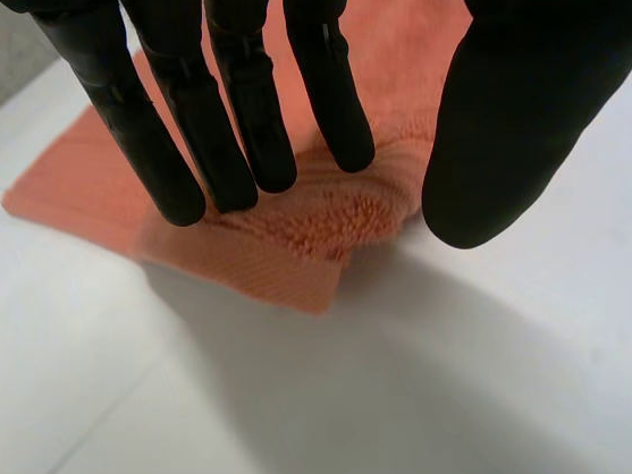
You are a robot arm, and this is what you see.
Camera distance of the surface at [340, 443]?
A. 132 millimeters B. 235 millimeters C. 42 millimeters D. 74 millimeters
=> A
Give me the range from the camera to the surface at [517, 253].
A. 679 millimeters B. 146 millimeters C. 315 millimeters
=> B
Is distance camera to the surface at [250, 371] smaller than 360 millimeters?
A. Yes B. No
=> A
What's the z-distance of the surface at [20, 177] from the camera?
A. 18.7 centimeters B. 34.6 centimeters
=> B
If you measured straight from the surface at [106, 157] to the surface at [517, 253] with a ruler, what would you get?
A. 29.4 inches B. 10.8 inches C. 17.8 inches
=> B
